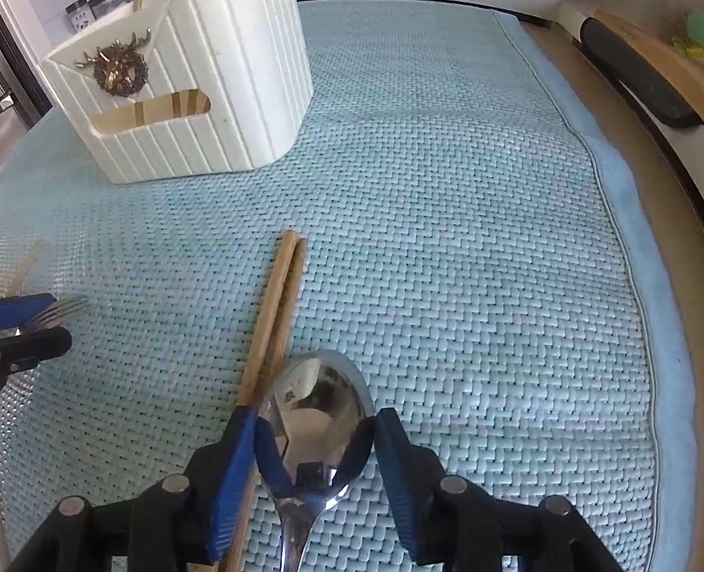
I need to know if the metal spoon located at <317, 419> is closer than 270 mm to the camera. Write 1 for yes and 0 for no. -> 1
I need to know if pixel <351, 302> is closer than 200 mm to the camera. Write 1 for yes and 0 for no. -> 1
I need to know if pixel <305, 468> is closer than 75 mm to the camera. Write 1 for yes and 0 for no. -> 0
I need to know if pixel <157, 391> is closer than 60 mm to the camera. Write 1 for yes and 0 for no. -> 0
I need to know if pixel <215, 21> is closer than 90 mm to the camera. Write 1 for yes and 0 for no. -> 0
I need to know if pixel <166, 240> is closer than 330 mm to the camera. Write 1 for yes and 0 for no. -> 1
